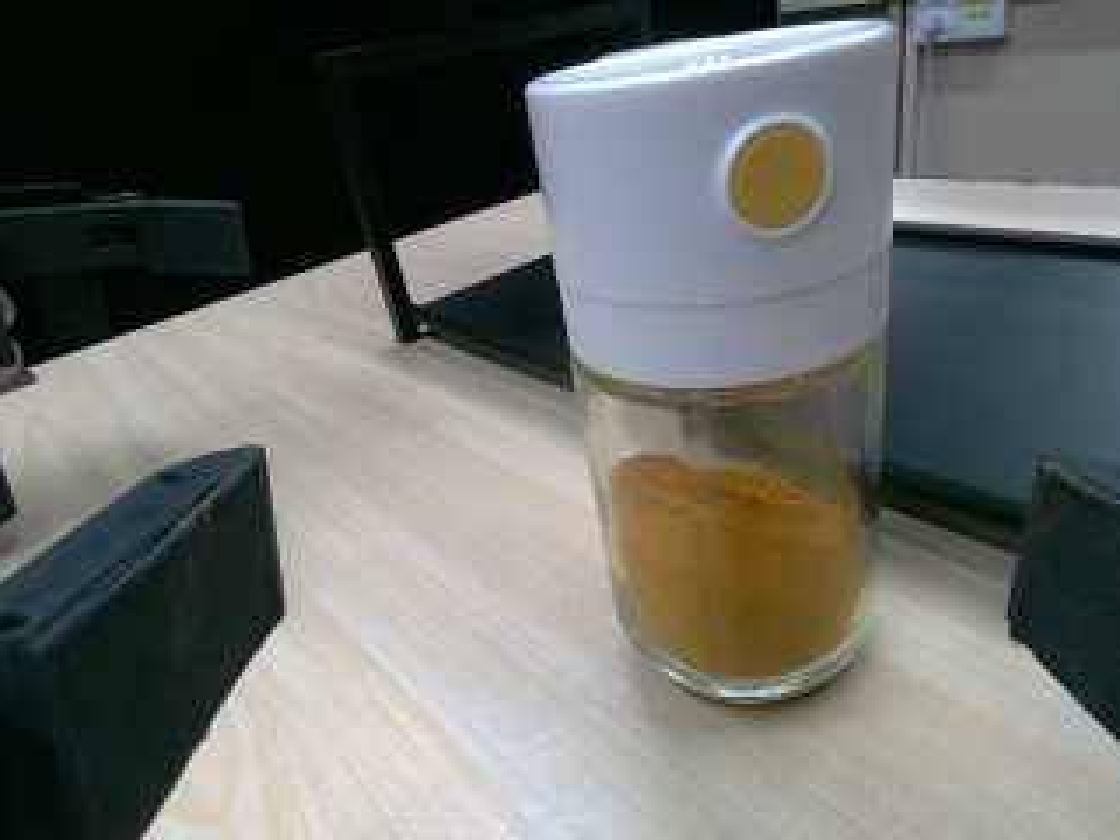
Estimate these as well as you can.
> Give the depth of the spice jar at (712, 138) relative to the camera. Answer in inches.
4.1
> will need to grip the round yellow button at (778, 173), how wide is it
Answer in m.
0.015
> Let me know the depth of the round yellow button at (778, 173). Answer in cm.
10.7
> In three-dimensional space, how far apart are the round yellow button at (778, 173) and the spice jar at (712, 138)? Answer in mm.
11
